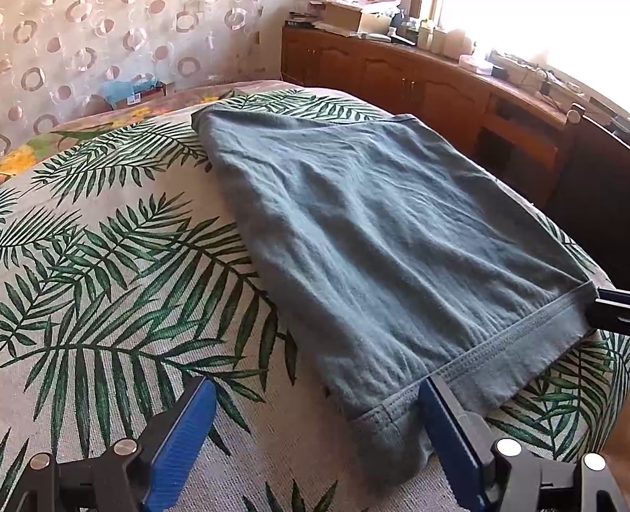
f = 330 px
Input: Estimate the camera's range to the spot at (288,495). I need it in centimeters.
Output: 9.0
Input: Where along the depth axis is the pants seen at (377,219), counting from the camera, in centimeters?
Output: 18.2
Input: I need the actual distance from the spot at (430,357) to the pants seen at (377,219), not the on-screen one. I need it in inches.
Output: 3.4
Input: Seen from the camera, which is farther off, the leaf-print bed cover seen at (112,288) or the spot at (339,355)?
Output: leaf-print bed cover seen at (112,288)
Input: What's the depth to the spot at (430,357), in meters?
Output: 0.121
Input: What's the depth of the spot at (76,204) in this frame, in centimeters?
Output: 19.9
